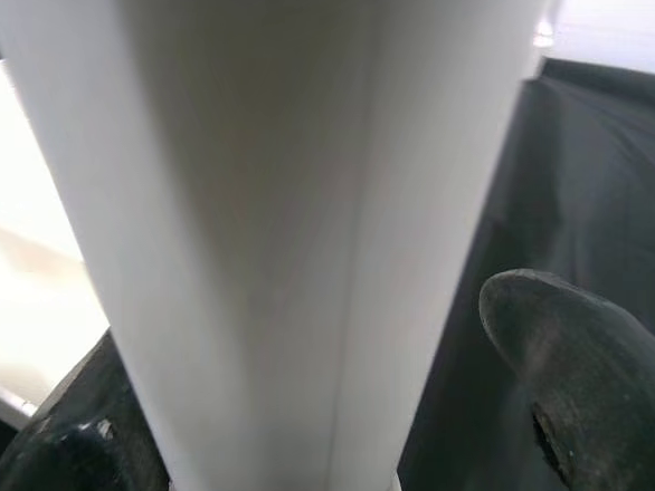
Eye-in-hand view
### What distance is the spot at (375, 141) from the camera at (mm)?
45 millimetres

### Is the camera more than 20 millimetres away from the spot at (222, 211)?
yes

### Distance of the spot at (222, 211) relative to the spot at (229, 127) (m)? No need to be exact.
0.01 metres

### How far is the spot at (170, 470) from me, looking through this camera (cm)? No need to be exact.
7 centimetres

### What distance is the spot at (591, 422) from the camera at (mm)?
65 millimetres

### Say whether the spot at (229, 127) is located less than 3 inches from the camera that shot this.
yes

